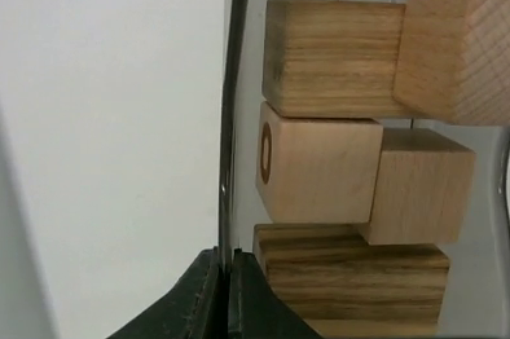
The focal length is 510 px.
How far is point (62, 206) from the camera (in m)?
0.445
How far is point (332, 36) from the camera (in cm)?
11.9
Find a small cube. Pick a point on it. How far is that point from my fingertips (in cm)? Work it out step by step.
Where the fingertips would meet: pixel (227, 259), depth ~ 14.9 cm
Small cube: pixel (330, 52), depth ~ 12.0 cm
Ahead = object depth - fingertip depth = 12.0 - 14.9 = -2.9 cm
Right of the fingertips ~ 2.6 cm
Down from the fingertips ~ -5.2 cm
Total distance = sqrt(ahead**2 + right**2 + down**2) = sqrt((-2.9)**2 + 2.6**2 + (-5.2)**2) = 6.5 cm
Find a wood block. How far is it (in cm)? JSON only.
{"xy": [495, 49], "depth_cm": 10.5}
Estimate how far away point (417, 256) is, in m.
0.140
